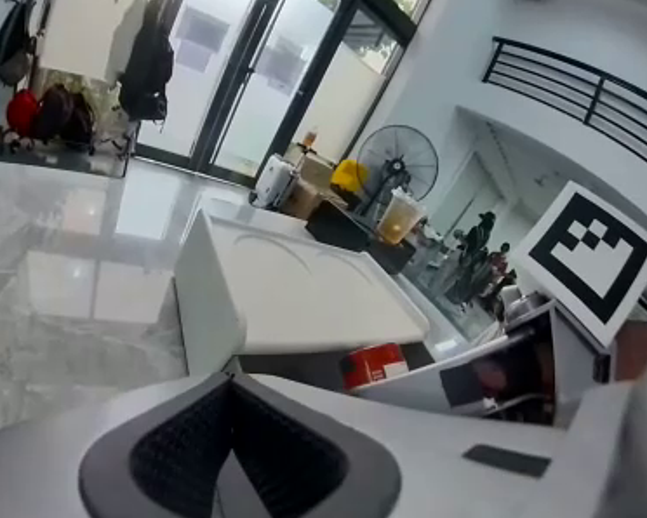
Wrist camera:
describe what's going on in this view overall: A tilted wrist-camera view of a bright indoor space with a shiny tiled floor, with dark gripper fingers at the bottom. In front of it are a big white box-like surface, a red item, and a white panel with a black square marker, with a fan and assorted items behind. Glass doors, hanging bags and a black balcony railing are in the background.
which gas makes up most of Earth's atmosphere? Nitrogen
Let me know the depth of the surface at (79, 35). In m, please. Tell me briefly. Maybe 0.95 metres.
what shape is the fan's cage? Round
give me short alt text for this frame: Gripper view of a bright, tiled room
